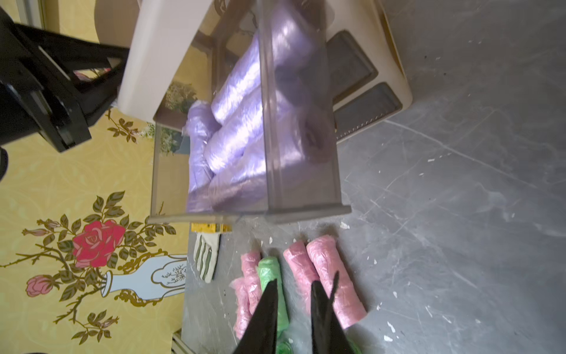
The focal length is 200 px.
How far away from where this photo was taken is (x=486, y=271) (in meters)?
0.183

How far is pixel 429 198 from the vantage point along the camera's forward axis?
0.729 ft

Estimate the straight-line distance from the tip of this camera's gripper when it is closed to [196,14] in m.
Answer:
0.162

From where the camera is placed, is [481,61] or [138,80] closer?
[138,80]

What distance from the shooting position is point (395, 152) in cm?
25.3

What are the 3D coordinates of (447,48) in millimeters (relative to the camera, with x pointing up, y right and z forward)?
(140, 182, 229)

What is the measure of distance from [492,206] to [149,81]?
0.319m

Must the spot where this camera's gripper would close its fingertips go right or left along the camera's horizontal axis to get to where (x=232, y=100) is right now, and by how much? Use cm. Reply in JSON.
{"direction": "left", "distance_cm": 4.7}

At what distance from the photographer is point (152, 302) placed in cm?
65.7

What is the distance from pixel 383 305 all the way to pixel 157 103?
0.314 m

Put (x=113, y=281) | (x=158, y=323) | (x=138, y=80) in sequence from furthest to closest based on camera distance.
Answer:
(x=158, y=323)
(x=113, y=281)
(x=138, y=80)

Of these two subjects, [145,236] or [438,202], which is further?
[145,236]

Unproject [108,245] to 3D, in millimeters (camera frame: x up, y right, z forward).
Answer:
(-190, -551, 603)

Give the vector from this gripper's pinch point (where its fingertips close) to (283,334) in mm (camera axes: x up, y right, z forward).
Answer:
(-197, -11, 242)

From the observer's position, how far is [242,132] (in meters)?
0.146

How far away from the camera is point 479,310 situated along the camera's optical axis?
183 millimetres

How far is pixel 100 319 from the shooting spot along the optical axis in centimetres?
56.9

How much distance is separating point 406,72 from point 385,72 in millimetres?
86

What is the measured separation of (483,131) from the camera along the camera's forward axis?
0.651 feet

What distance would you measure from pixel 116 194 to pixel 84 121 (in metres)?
0.593

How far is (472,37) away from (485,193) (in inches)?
6.23

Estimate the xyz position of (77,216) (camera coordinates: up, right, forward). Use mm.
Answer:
(-103, -605, 566)

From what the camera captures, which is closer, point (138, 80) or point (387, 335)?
point (138, 80)

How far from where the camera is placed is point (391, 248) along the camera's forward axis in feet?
0.791

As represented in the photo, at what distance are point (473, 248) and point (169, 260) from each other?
818 millimetres

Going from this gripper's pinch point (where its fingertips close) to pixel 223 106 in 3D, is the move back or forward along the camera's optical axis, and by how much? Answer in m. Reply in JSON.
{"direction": "forward", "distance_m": 0.074}

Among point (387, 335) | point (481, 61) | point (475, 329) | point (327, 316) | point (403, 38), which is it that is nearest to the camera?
point (327, 316)
